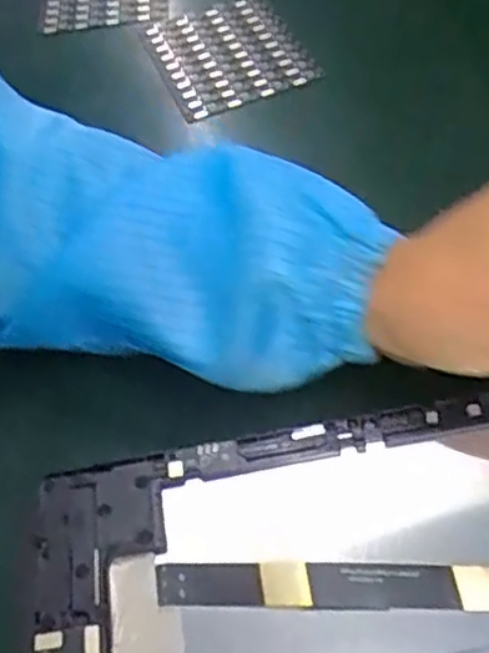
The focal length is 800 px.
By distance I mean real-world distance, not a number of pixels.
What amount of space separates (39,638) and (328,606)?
93mm

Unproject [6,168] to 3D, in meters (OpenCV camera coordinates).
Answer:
(-0.095, -0.063, 0.318)

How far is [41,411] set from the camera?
0.352 metres

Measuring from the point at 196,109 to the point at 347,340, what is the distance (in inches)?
8.42

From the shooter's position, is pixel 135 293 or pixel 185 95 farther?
pixel 185 95

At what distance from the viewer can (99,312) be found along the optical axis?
30.5cm

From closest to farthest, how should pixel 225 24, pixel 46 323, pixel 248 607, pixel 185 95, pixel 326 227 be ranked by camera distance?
pixel 248 607 < pixel 326 227 < pixel 46 323 < pixel 185 95 < pixel 225 24

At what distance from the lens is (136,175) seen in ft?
1.017

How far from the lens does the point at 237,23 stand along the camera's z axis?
1.639 feet

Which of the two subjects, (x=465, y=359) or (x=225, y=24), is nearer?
(x=465, y=359)

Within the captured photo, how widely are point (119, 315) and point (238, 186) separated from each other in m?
0.066

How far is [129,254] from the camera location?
300mm

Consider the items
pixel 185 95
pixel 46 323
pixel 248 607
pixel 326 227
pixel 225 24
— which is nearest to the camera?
pixel 248 607

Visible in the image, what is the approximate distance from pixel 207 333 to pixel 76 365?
0.095 meters

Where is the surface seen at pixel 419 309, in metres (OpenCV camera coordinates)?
(0.058, -0.006, 0.262)

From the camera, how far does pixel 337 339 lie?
0.950 ft

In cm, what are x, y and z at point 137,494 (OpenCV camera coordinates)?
(-3.8, 5.9, 28.5)

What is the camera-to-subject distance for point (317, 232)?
28.2 centimetres

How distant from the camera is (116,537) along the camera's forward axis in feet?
0.909

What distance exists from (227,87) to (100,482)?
25.7 centimetres

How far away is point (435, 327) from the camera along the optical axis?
0.855 feet

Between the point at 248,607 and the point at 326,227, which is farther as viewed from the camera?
the point at 326,227

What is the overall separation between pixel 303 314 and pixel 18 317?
11.9 cm
